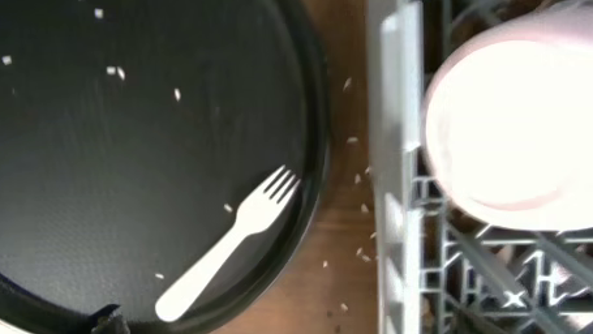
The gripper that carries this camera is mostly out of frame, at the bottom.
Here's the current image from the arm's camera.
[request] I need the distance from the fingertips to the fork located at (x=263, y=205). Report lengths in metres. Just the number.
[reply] 0.217
